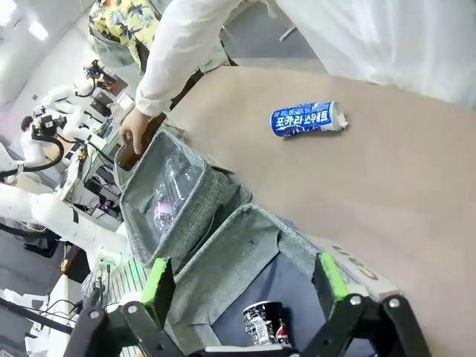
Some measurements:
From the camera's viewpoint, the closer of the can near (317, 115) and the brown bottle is the can.
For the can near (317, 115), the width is 1.9 inches.
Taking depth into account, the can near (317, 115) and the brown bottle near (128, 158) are 27.3 inches apart.
